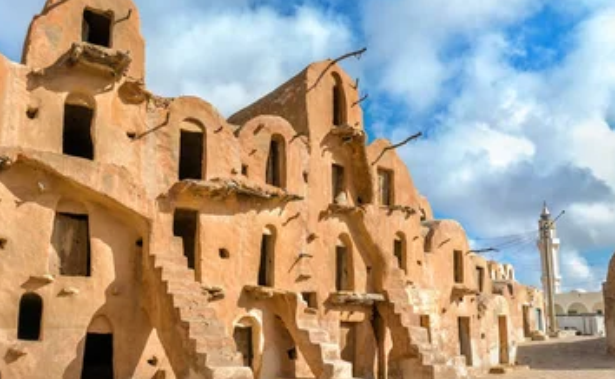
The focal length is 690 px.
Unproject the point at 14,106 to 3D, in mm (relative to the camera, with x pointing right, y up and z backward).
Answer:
(-8359, 2352, -18890)

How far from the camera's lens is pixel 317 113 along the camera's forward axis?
27.6 meters

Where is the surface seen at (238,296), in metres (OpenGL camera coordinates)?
(-2.29, -3.53, -22.84)

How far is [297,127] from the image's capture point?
27355 millimetres

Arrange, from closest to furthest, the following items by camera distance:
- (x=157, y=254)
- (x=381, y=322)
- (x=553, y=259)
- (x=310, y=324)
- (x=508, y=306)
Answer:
(x=157, y=254)
(x=310, y=324)
(x=381, y=322)
(x=508, y=306)
(x=553, y=259)

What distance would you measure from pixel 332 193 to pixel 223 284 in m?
7.17

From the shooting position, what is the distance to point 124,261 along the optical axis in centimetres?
2015

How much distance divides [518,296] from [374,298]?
3165 centimetres

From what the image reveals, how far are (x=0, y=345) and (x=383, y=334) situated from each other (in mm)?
15434

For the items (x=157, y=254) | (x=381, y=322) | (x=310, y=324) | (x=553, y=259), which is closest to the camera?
(x=157, y=254)

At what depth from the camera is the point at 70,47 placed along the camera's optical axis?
20.1 meters

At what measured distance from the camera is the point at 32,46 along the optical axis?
19.7m

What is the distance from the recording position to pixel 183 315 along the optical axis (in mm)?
17652

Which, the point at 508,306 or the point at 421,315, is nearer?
the point at 421,315

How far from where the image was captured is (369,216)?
28026 mm

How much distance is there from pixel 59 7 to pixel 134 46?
2704 millimetres

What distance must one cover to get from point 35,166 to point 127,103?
13.6 ft

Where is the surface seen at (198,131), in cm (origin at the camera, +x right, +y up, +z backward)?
(-373, 200, -2336)

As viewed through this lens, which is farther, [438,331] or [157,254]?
[438,331]

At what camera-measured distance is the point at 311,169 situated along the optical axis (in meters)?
26.8

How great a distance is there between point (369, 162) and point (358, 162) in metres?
0.49

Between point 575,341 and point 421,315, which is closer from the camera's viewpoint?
point 421,315

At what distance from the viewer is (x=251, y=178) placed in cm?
2451
